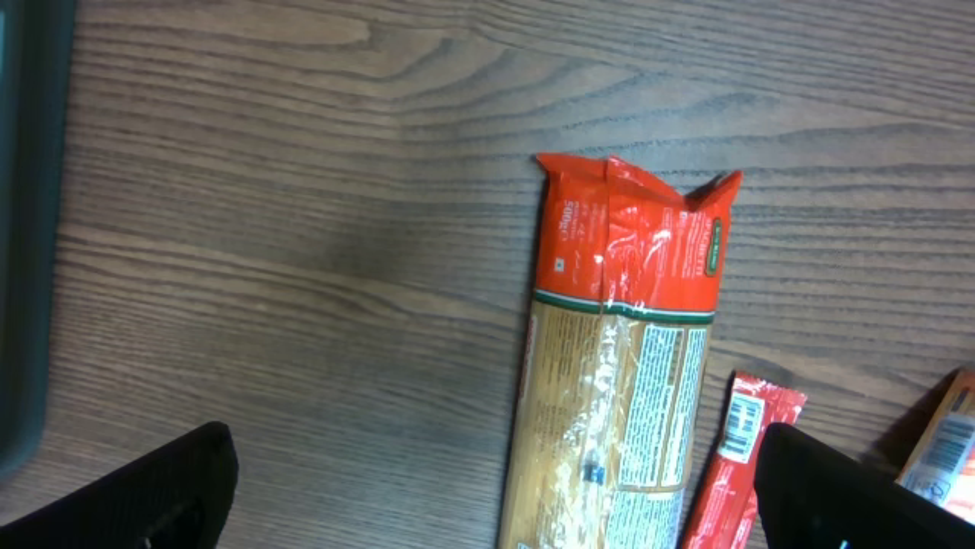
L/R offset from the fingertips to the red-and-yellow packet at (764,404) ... Right: 139 mm.
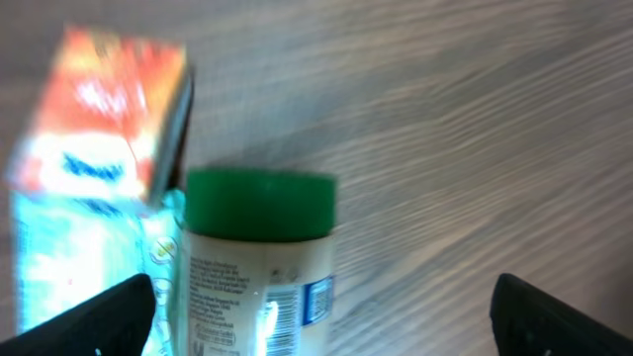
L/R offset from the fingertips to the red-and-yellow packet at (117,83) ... Left: 86 mm.
